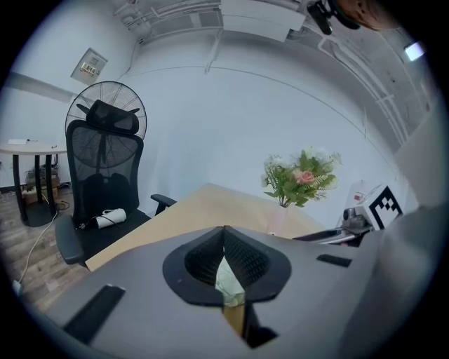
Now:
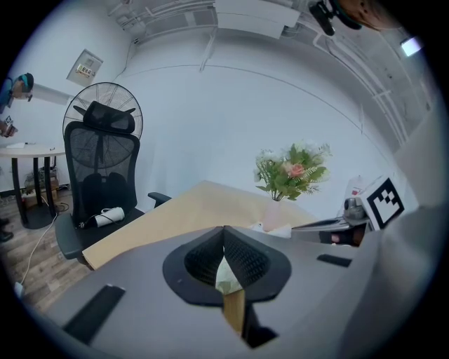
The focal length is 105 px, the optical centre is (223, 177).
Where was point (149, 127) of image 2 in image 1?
[152, 127]
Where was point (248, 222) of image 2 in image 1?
[254, 228]
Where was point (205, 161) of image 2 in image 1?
[209, 164]
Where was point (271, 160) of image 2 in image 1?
[280, 166]
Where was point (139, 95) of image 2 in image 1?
[143, 95]
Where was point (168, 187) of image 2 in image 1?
[171, 189]
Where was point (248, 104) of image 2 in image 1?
[253, 108]
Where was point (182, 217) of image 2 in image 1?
[188, 222]
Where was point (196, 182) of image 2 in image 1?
[200, 185]
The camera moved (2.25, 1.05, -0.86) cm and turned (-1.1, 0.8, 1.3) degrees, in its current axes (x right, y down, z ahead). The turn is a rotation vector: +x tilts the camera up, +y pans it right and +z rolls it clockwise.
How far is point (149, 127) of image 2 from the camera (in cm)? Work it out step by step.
Match in image 1: (152, 127)
Lens distortion: too large to triangulate
Depth by eye ≈ 106.3 cm
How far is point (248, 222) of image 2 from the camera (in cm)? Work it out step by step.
Match in image 1: (254, 228)
Lens distortion: too large to triangulate
Depth by eye ≈ 40.6 cm
